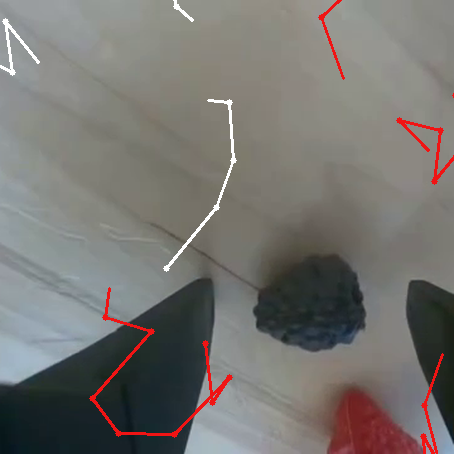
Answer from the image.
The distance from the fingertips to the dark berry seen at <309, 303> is 1.0 centimeters.
